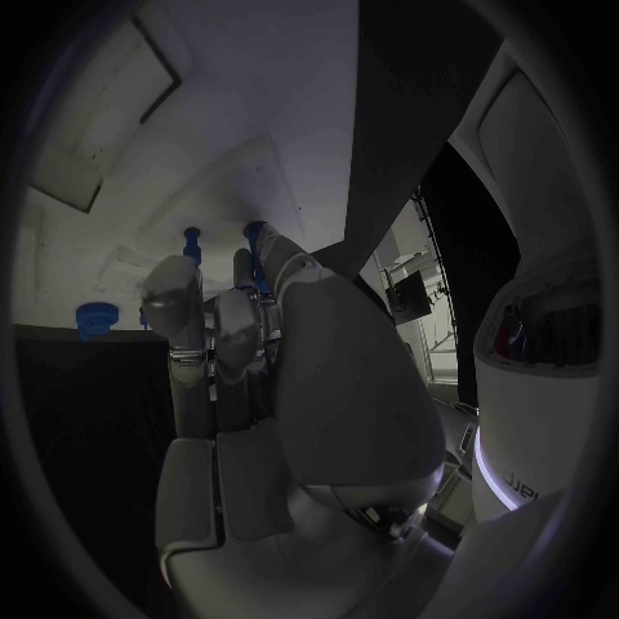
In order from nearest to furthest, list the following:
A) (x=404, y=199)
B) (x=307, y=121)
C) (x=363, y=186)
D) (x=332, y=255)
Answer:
1. (x=307, y=121)
2. (x=363, y=186)
3. (x=404, y=199)
4. (x=332, y=255)

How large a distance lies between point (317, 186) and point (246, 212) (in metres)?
0.05

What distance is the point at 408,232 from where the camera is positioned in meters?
1.30

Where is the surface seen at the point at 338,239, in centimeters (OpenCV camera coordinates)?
(4.2, -7.0, 21.0)

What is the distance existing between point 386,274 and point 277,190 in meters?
1.69

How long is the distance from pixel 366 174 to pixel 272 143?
0.258 ft

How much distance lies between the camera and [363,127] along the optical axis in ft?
0.24

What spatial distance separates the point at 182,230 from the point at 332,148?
0.344ft

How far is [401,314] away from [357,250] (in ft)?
5.38

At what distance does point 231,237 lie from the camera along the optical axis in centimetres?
12.8

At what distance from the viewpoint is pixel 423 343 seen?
301.7 centimetres

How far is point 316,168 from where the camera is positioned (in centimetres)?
9.5

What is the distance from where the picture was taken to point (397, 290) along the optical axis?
162.1cm

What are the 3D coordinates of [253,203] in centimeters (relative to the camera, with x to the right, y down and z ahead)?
(-3.4, -5.5, 10.3)

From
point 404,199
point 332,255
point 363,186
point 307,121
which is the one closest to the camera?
point 307,121

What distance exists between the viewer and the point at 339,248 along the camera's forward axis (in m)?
0.24

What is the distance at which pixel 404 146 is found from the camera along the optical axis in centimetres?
9.3

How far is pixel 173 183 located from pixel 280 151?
57 mm

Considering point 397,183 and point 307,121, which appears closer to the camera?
point 307,121

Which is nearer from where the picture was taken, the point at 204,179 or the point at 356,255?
the point at 204,179

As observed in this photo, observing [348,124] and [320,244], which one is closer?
[348,124]

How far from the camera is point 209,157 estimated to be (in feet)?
0.21

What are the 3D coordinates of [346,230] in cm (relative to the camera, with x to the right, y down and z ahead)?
(4.9, -7.5, 19.5)
